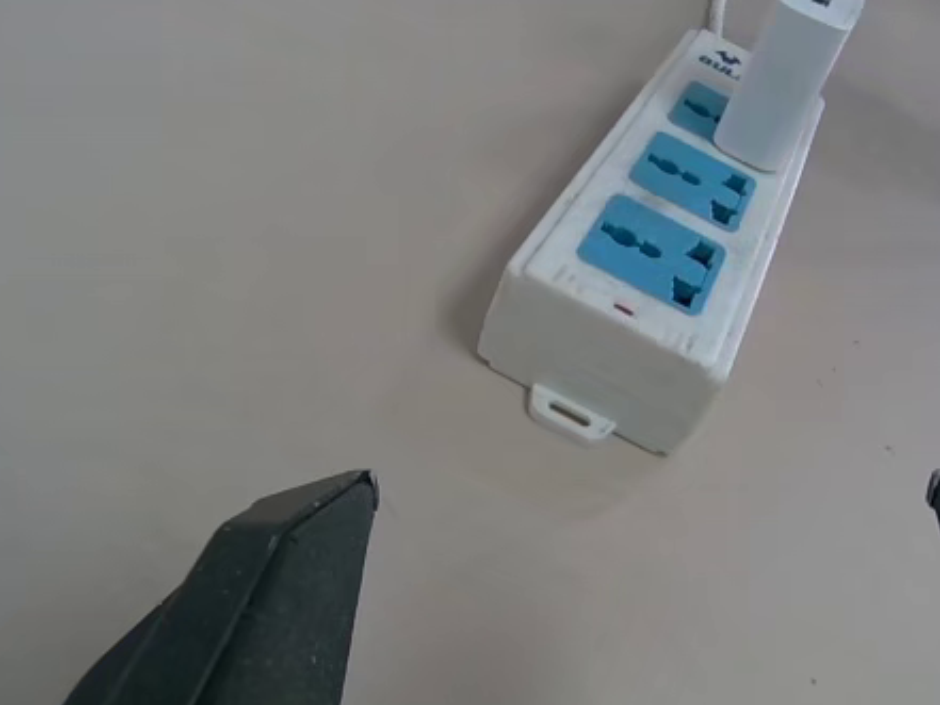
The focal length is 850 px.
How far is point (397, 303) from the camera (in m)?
0.217
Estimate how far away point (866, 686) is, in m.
0.188
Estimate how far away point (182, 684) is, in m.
0.060
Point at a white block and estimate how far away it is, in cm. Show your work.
Position in the image: (789, 64)
Opposite edges: (752, 54), (821, 86)
Apparent size = √((821 − 752)² + (86 − 54)²) = 76 px
Actual size ≈ 2.1 cm
Depth = focal length × actual size ÷ apparent size = 850 × 2.1 ÷ 76 = 23.5 cm
